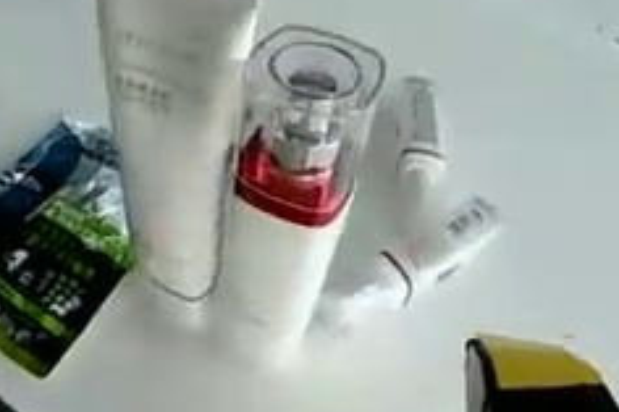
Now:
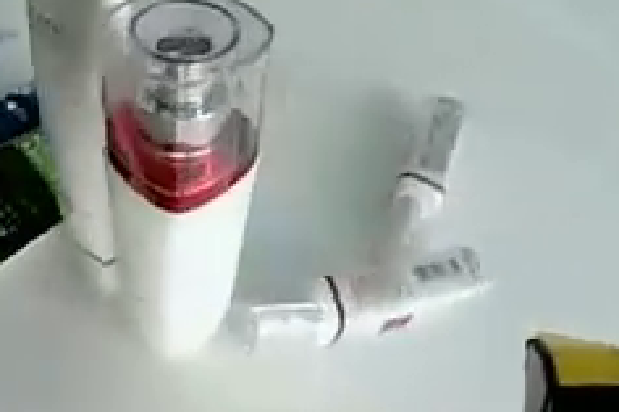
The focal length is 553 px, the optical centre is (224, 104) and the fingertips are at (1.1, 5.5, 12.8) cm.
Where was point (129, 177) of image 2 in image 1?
[269, 205]
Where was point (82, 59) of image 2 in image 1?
[201, 113]
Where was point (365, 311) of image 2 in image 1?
[423, 271]
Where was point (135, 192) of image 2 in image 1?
[272, 218]
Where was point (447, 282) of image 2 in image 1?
[473, 230]
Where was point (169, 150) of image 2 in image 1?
[302, 175]
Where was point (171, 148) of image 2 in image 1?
[304, 172]
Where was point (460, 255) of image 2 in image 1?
[477, 205]
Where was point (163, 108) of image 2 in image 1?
[295, 138]
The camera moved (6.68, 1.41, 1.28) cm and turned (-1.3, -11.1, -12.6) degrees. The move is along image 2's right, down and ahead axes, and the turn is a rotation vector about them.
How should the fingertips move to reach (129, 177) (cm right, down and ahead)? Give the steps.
Match in image 1: (269, 205)
Lens distortion: small
With the camera's turn undone = (269, 205) rotated by (1.3, 11.1, 12.6) degrees = (356, 215)
Parallax in x = 356 - 129 = 227 px
Pixels from centre = 356 - 224 = 132 px
Depth = (focal length * move right - pixels from centre * move ahead) / parallax = (553 * 6.68 - 132 * 1.28) / 227 = (3694.04 - 168.96) / 227 = 3525.08 / 227 = 15.5 cm
Right of the camera = (x - centre x) * depth / focal length = (129 - 224) * 15.5 / 553 = -2.7 cm
Down from the camera = (y - centre y) * depth / focal length = (177 - 104) * 15.5 / 553 = 2.0 cm
Offset = (right, down, depth) - fingertips = (-2.7, 2.0, 15.5) - (1.1, 5.5, 12.8) = (-3.8, -3.5, 2.7) cm
Is that point where the fingertips would close? no
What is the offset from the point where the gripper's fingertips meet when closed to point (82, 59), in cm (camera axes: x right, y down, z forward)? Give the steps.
Match in image 1: (201, 113)
Lens distortion: small
With the camera's turn undone = (201, 113) rotated by (1.3, 11.1, 12.6) degrees = (308, 107)
Parallax in x = 308 - 82 = 226 px
Pixels from centre = 308 - 224 = 84 px
Depth = (focal length * move right - pixels from centre * move ahead) / parallax = (553 * 6.68 - 84 * 1.28) / 226 = (3694.04 - 107.52) / 226 = 3586.52 / 226 = 15.9 cm
Right of the camera = (x - centre x) * depth / focal length = (82 - 224) * 15.9 / 553 = -4.1 cm
Down from the camera = (y - centre y) * depth / focal length = (59 - 104) * 15.9 / 553 = -1.3 cm
Offset = (right, down, depth) - fingertips = (-4.1, -1.3, 15.9) - (1.1, 5.5, 12.8) = (-5.2, -6.8, 3.1) cm
Is that point where the fingertips would close? no
